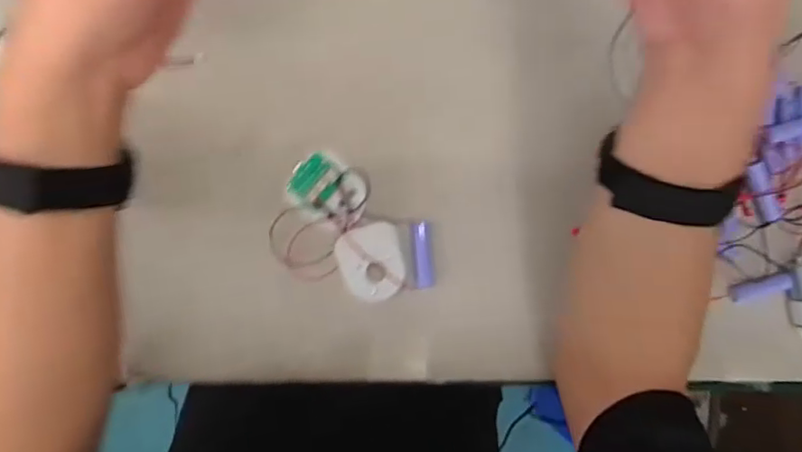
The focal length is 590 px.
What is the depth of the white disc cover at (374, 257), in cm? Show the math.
Edge pixels: (361, 226), (381, 301)
Actual size ~ 5.7 cm
Size in the image = sqrt((381 - 361)**2 + (301 - 226)**2) = 78 px
Distance = focal length * actual size / size in the image = 590 * 5.7 / 78 = 43.1 cm
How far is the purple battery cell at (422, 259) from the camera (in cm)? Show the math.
Edge pixels: (420, 221), (425, 288)
Actual size ~ 5.0 cm
Size in the image = sqrt((425 - 420)**2 + (288 - 221)**2) = 67 px
Distance = focal length * actual size / size in the image = 590 * 5.0 / 67 = 44.0 cm
